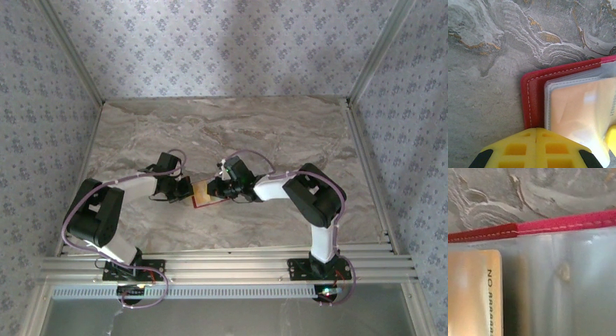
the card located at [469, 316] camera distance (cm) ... 11
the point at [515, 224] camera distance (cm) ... 11
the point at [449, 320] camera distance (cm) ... 12
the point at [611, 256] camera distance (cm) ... 8
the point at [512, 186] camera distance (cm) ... 12
